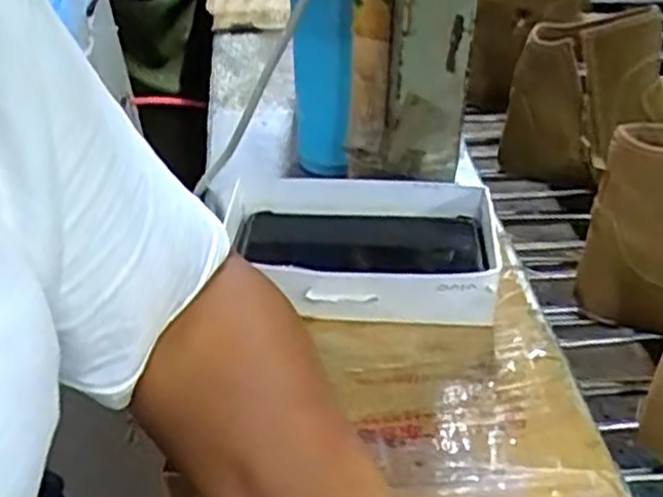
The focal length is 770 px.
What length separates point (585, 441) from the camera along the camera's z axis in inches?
17.35

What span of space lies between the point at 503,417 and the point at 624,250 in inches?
6.46

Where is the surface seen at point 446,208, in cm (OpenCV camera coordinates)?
(8.5, -2.9, 56.8)

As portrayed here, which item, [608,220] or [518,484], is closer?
[518,484]

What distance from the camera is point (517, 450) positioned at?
442 mm

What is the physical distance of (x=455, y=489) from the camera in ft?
1.365

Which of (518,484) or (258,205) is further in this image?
(258,205)

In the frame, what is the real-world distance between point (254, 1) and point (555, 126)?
1.629 ft

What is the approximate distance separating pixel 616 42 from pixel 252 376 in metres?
0.479

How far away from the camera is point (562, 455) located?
0.435 m

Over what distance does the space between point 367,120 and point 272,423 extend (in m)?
0.304

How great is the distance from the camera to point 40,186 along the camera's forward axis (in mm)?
247

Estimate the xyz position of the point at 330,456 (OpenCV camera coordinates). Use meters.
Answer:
(0.000, 0.075, 0.279)

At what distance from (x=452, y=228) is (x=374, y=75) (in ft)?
0.415

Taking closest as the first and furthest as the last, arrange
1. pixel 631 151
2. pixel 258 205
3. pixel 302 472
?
1. pixel 302 472
2. pixel 631 151
3. pixel 258 205

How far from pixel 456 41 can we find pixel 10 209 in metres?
0.368

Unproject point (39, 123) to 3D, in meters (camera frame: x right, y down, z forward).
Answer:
(-0.089, -0.038, 0.242)

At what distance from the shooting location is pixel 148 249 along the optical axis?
1.064ft

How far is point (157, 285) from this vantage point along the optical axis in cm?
33.1

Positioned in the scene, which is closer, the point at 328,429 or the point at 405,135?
the point at 328,429

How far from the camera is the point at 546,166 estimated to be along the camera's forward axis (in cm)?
72.0

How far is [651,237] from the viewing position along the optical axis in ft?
1.743

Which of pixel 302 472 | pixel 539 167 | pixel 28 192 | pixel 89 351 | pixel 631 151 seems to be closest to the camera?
pixel 28 192
